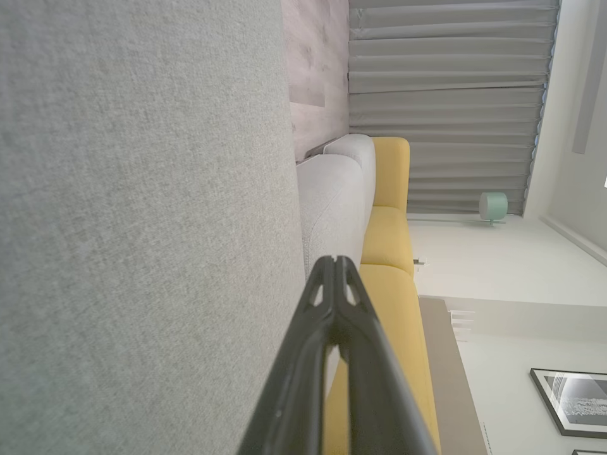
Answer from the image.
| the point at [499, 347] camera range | 179 cm |
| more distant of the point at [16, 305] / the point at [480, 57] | The point at [480, 57] |
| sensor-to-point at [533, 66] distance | 290 cm |
